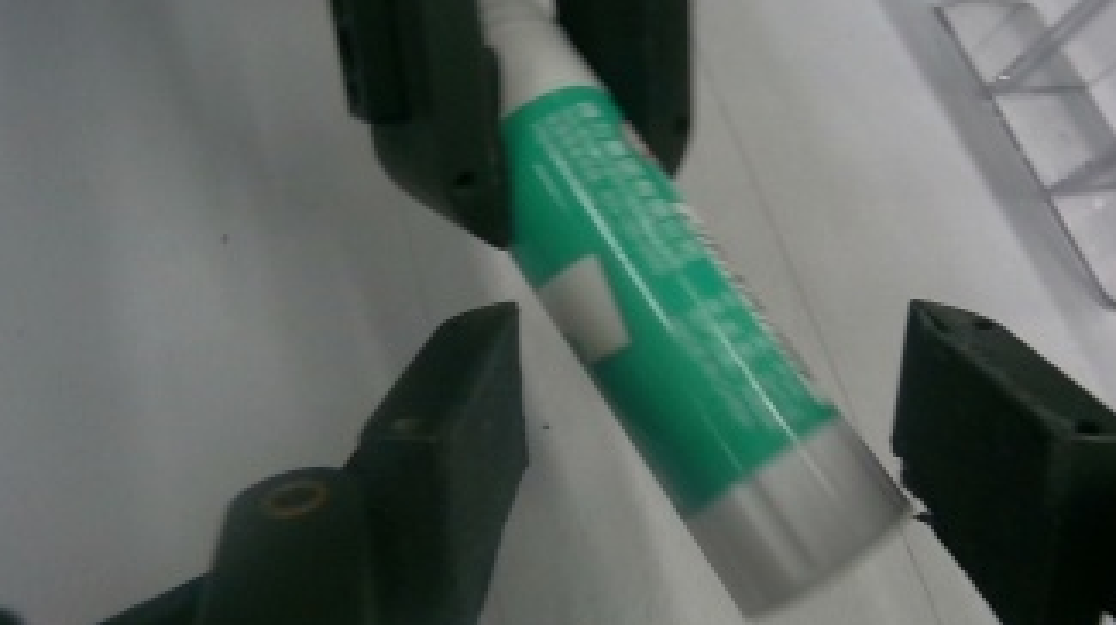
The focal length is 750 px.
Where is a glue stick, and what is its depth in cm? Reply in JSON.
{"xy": [784, 496], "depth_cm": 8.6}
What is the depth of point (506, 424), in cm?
9.0
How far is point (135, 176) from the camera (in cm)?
14.3
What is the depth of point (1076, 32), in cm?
22.7
